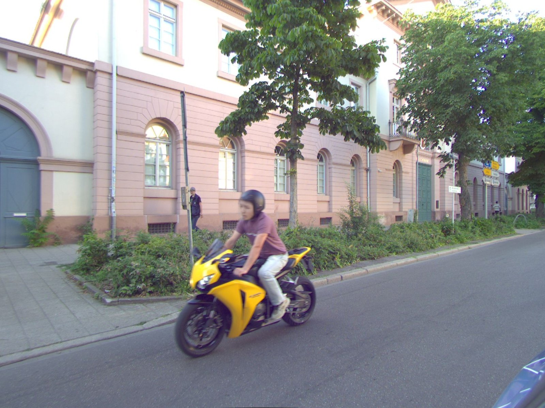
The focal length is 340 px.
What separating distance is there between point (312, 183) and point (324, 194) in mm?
1308

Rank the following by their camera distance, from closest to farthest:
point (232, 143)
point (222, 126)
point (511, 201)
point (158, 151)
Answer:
point (222, 126)
point (158, 151)
point (232, 143)
point (511, 201)

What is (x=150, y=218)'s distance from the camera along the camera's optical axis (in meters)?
11.4

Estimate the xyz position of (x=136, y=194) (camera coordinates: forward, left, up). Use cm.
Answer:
(1116, 453, 31)

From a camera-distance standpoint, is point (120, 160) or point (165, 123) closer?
point (120, 160)

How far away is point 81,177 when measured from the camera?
10.4 m

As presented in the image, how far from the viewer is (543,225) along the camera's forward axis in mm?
24817

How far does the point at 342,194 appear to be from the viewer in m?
19.1

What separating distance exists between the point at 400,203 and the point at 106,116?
18909 mm

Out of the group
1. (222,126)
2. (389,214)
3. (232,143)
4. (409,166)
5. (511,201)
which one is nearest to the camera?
(222,126)

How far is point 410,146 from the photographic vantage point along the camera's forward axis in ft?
75.1

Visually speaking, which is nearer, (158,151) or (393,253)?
(393,253)

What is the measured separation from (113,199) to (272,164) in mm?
7177

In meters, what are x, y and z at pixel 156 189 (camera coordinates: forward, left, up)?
(11.82, 4.09, 0.50)

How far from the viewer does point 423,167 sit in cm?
2668

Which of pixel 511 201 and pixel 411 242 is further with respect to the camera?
pixel 511 201

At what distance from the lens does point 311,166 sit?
1724 centimetres

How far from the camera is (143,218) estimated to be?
1120 cm

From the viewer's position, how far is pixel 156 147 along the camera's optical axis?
1208 centimetres

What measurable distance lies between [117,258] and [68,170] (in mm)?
4595

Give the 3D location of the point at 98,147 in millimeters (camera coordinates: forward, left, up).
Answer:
(10323, 5385, 1701)

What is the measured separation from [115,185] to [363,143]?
766 centimetres

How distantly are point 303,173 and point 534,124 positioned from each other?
21021 millimetres
